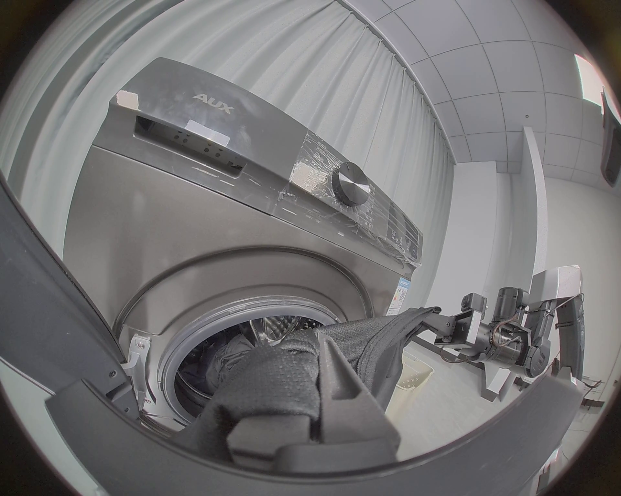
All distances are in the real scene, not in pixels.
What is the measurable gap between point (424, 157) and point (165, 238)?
2066mm

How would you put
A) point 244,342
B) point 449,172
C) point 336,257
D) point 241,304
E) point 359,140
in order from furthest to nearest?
point 449,172
point 359,140
point 244,342
point 336,257
point 241,304

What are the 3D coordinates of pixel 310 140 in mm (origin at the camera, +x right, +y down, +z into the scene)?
(0, -132, 186)

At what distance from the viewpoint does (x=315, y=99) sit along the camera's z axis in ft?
2.442

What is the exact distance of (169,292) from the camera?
14.0cm

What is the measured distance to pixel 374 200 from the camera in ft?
0.834

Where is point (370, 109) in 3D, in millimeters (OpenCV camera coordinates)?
(432, -984, 947)

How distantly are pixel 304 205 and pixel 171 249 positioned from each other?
0.146m

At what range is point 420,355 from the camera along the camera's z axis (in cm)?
150.7

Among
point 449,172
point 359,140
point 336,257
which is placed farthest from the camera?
point 449,172

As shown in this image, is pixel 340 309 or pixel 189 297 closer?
pixel 189 297

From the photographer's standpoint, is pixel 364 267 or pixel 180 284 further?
pixel 364 267

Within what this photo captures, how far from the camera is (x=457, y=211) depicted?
1.915 meters

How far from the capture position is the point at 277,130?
16.0 centimetres

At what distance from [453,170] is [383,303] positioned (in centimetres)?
307.2

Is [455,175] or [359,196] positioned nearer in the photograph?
[359,196]

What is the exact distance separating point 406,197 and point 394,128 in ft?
1.943

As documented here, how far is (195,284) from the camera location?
0.155 metres

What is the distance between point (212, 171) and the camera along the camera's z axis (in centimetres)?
13.8

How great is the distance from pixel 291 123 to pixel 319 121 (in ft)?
2.695

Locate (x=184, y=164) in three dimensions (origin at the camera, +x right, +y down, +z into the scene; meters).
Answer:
(-0.116, -0.077, 0.123)

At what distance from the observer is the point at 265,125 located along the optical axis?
0.500 feet

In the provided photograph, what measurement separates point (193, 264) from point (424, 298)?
2.512 m
